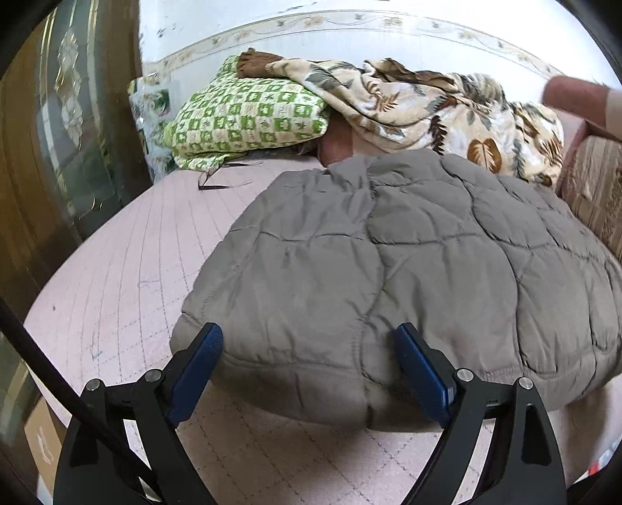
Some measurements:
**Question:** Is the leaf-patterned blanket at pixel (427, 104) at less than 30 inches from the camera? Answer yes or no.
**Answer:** yes

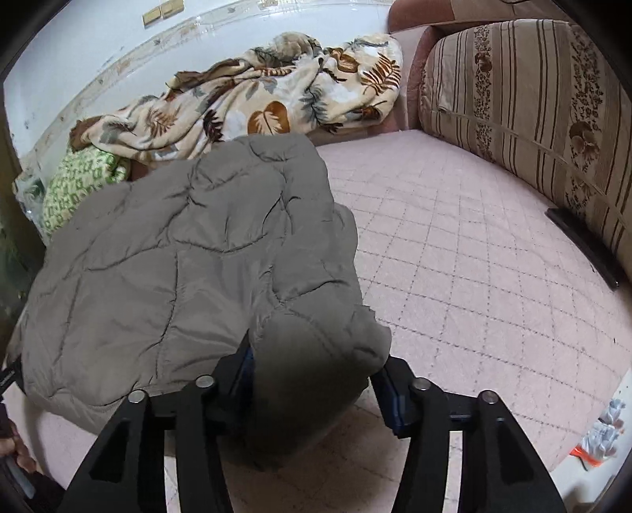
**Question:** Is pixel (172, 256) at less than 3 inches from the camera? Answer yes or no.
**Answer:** no

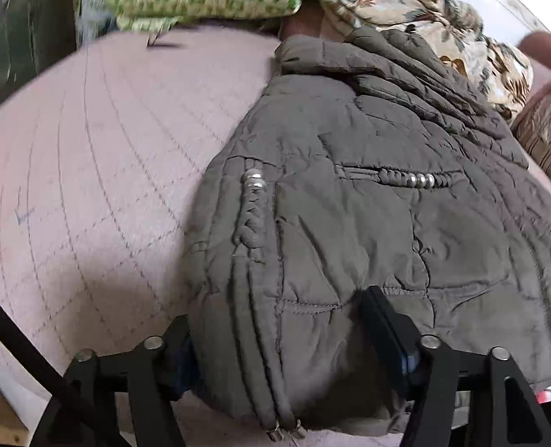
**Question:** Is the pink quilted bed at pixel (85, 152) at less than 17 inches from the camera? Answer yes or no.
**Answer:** yes

